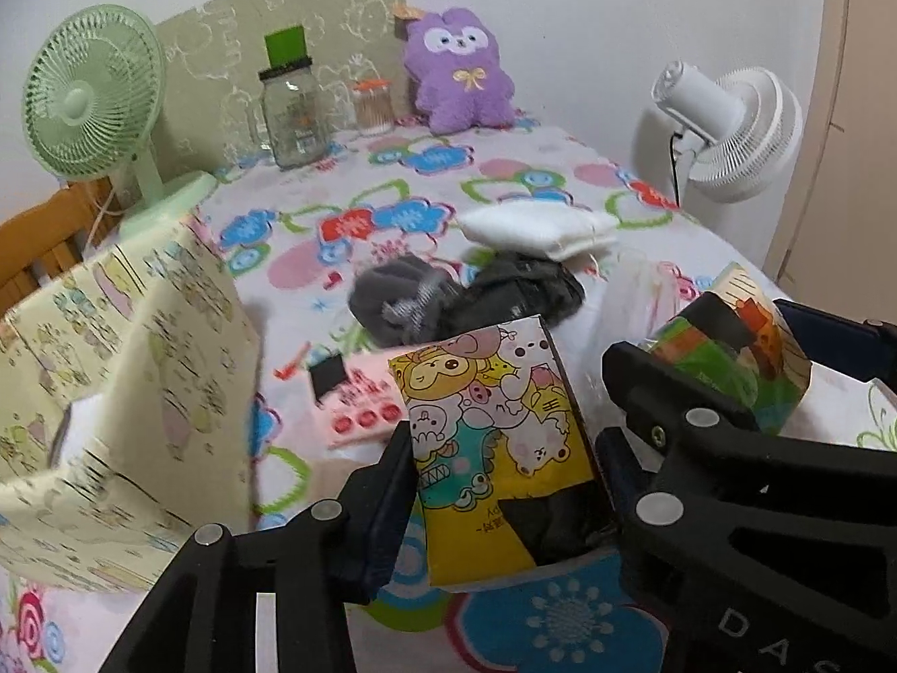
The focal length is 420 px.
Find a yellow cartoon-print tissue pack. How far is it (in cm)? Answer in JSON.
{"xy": [495, 428], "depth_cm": 10.4}
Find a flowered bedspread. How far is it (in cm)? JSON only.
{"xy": [557, 622], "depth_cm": 12.3}
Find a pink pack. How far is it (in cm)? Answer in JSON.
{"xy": [360, 401], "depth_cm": 16.9}
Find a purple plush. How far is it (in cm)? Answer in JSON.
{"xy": [461, 71], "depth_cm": 47.3}
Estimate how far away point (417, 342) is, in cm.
20.6
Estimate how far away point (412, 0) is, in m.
0.478
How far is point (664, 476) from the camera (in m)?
0.069
